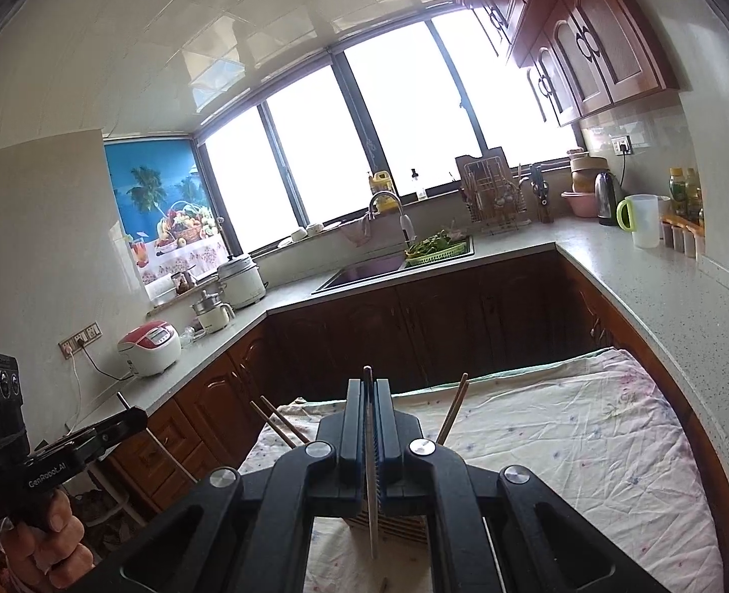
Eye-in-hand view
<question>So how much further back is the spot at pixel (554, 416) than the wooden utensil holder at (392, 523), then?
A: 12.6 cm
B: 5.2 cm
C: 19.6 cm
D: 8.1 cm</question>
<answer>A: 12.6 cm</answer>
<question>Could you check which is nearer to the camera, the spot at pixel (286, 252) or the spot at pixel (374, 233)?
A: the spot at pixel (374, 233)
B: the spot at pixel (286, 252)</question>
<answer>A: the spot at pixel (374, 233)</answer>
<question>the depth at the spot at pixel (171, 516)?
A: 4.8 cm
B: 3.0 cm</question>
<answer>A: 4.8 cm</answer>
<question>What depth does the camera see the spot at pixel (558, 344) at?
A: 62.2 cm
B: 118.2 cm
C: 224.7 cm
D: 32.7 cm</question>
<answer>B: 118.2 cm</answer>
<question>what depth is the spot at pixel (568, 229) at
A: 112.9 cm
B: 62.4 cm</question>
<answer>A: 112.9 cm</answer>
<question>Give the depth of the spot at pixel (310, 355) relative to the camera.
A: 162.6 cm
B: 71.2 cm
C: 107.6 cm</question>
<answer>A: 162.6 cm</answer>
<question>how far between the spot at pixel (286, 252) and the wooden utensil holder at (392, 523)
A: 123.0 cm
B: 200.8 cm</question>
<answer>B: 200.8 cm</answer>
